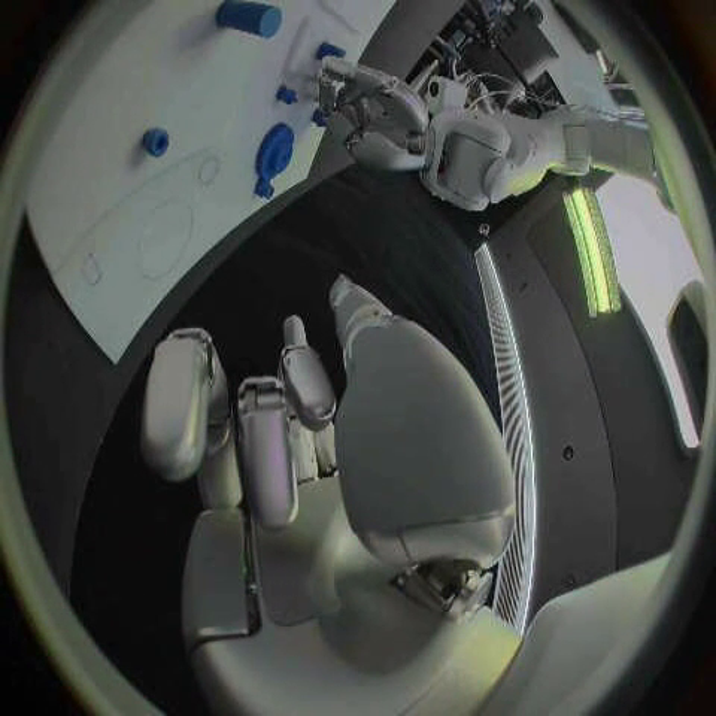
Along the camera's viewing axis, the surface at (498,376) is 5 feet out.
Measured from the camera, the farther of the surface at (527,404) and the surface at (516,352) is the surface at (516,352).
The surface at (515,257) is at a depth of 6 feet.
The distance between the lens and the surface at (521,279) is 5 feet.
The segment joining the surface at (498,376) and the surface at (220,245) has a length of 6 feet.
